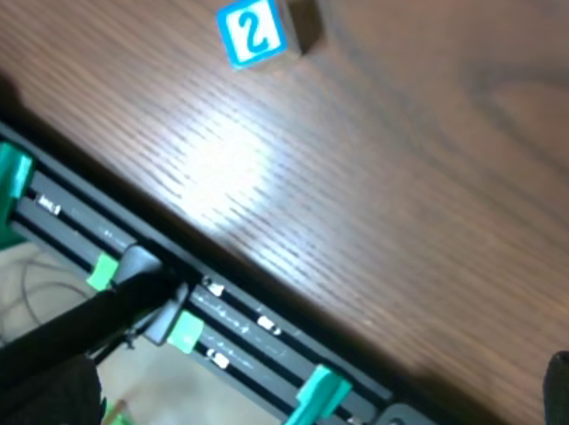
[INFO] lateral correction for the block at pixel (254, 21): Left
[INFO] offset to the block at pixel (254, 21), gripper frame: Left 3.0 cm, up 6.8 cm, forward 16.8 cm
